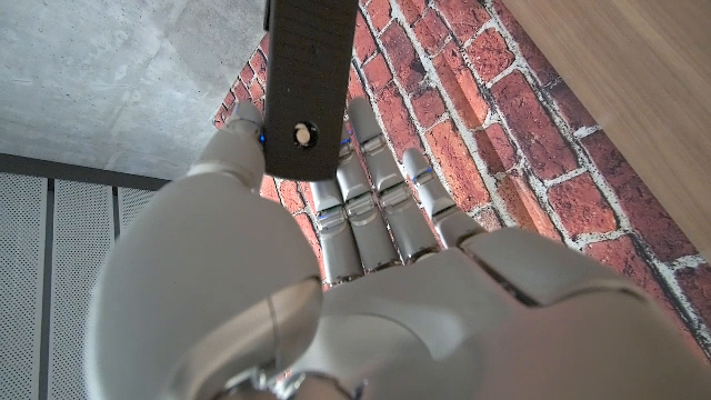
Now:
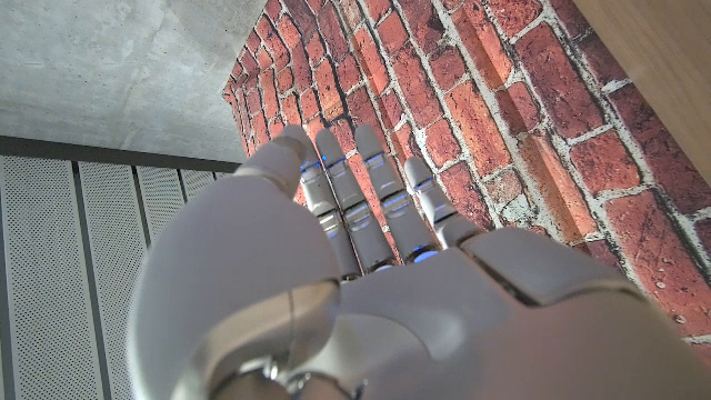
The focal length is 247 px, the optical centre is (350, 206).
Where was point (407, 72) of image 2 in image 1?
[390, 109]
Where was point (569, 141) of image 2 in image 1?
[546, 183]
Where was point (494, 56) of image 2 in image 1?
[472, 98]
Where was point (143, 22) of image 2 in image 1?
[139, 49]
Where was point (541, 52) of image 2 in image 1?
[515, 97]
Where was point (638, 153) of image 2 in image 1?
[613, 198]
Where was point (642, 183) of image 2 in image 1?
[619, 228]
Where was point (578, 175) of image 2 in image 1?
[556, 216]
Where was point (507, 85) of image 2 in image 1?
[484, 125]
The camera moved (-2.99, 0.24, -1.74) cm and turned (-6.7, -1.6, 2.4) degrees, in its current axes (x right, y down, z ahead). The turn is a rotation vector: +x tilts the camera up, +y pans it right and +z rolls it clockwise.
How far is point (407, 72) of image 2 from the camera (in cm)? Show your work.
Match in image 1: (390, 109)
Lens distortion: small, but non-square pixels can throw off triangulation
Depth by eye: about 55.6 cm
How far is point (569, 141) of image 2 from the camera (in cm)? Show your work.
Match in image 1: (546, 183)
Lens distortion: small
Without the rotation = (546, 183) rotated by (6.7, 1.6, -2.4) degrees = (560, 144)
Disparity in x = 560 - 569 = -9 px, too small to triangulate
Depth by eye: about 40.1 cm
